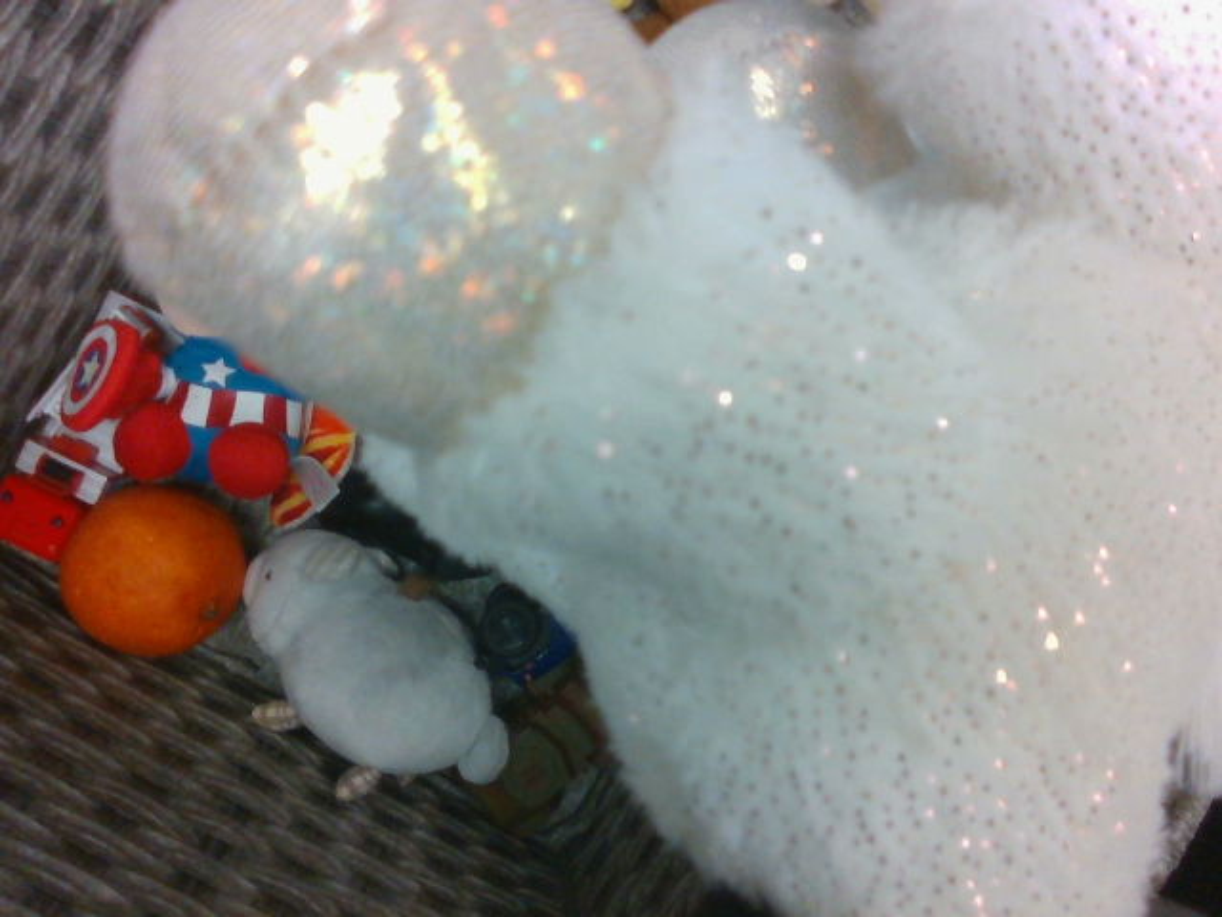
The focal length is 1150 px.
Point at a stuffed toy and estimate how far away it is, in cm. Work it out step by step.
Position in the image: (384, 682)
Opposite edges: (358, 543), (386, 770)
Apparent size = sqrt((386 - 358)**2 + (770 - 543)**2) = 229 px
True size ~ 10.3 cm
Distance = focal length * true size / apparent size = 1150 * 10.3 / 229 = 51.7 cm
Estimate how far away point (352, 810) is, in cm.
51.5
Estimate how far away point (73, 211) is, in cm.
46.6
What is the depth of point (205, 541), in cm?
53.3
